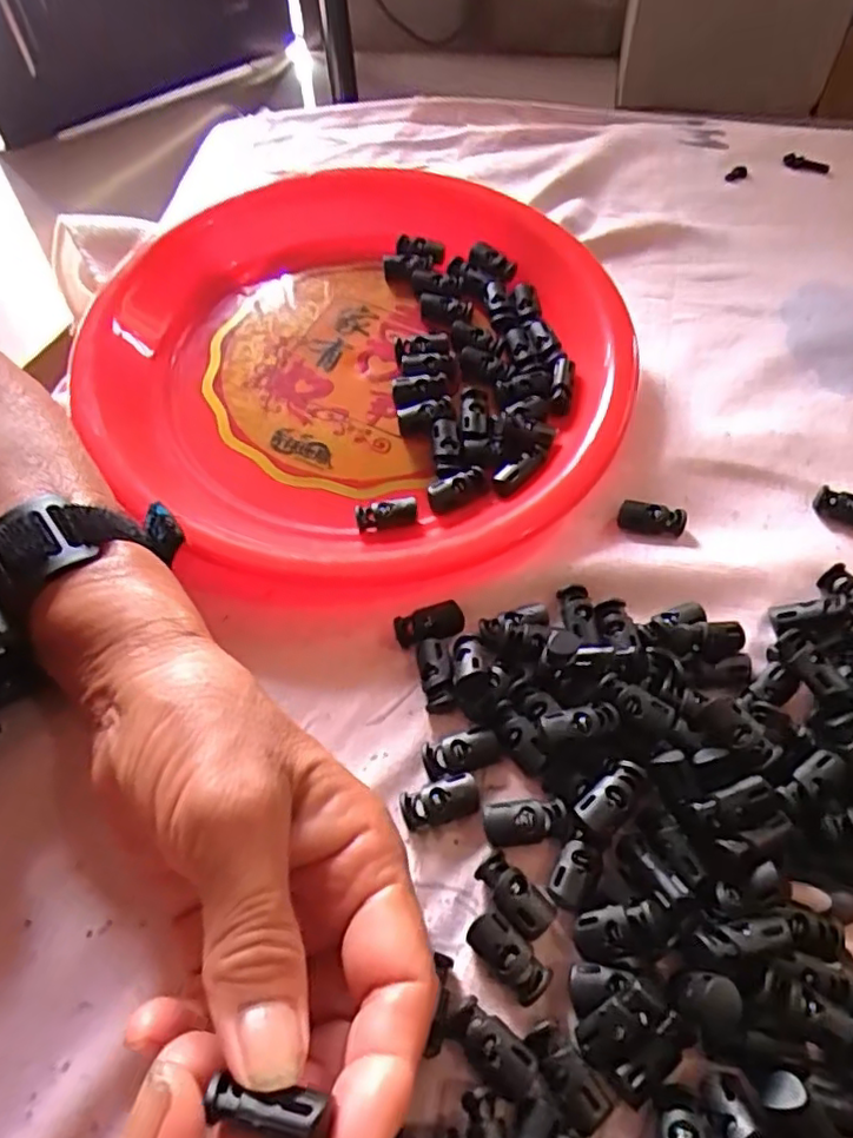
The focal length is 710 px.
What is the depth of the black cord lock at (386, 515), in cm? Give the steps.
Edges: (355, 520), (418, 510)
Real size ≈ 2.8 cm
Apparent size = √((418 - 355)² + (520 - 510)²) = 64 px
Distance from the camera = focal length × real size / apparent size = 710 × 2.8 / 64 = 31.1 cm
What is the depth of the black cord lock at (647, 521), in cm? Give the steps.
Edges: (616, 515), (685, 526)
Real size ≈ 3.0 cm
Apparent size = √((685 - 616)² + (526 - 515)²) = 70 px
Distance from the camera = focal length × real size / apparent size = 710 × 3.0 / 70 = 30.4 cm
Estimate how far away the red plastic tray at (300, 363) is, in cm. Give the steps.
Edges: (69, 378), (640, 378)
Real size ≈ 27.7 cm
Apparent size = 640 - 69 = 571 px
Distance from the camera = focal length × real size / apparent size = 710 × 27.7 / 571 = 34.4 cm
